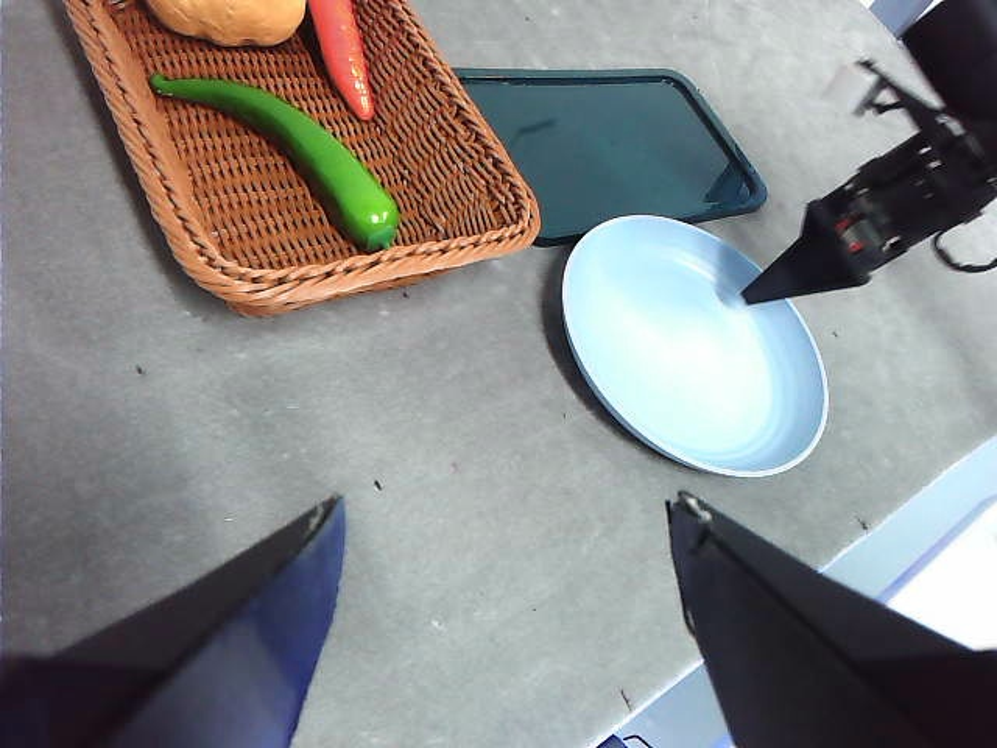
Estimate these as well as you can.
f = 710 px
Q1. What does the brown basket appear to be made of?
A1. The brown basket appears to be made of woven wicker or a similar material.

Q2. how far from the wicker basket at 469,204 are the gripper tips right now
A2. Roughly 32.4 cm

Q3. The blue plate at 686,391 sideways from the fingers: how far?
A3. Right: 11.4 cm

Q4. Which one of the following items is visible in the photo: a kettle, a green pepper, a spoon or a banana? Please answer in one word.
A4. Pepper

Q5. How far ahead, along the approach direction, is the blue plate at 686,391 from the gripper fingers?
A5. Roughly 32.4 cm

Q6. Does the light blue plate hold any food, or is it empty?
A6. The light blue plate is empty.

